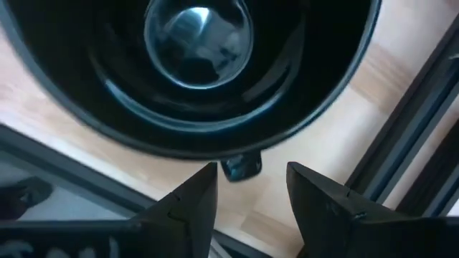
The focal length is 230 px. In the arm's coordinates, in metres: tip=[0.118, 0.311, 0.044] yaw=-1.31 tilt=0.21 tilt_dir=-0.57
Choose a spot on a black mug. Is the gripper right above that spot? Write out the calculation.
Black mug: at (198, 78)
Where the gripper would land: (232, 138)
Error right in the picture ≈ -0.023 m
Error up in the picture ≈ 0.041 m
Picture right, in the arm's axes = (cos(yaw), sin(yaw)) = (cos(-1.31), sin(-1.31)) = (0.258, -0.966)
Picture up, in the arm's axes = (-sin(yaw), cos(yaw)) = (0.966, 0.258)
Move = error right × picture right + error up × picture up = -0.023 × (0.258, -0.966) + 0.041 × (0.966, 0.258) = (0.034, 0.033) m
Target = tip + move = (0.118, 0.311) + (0.034, 0.033) = (0.152, 0.344) m
Length of the move = √(0.034² + 0.033²) = 0.047 m
Lined up (within 0.02 m)? 0.047 ≥ 0.02, so no
